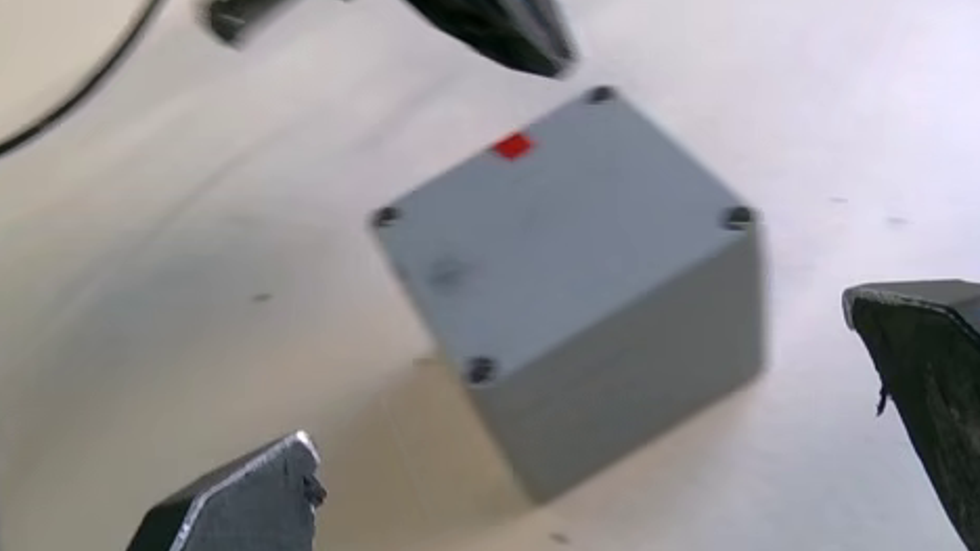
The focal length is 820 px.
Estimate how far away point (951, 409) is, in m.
0.083
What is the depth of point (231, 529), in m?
0.085
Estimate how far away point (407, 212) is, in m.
0.221
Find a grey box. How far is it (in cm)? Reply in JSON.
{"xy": [581, 269], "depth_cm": 19.5}
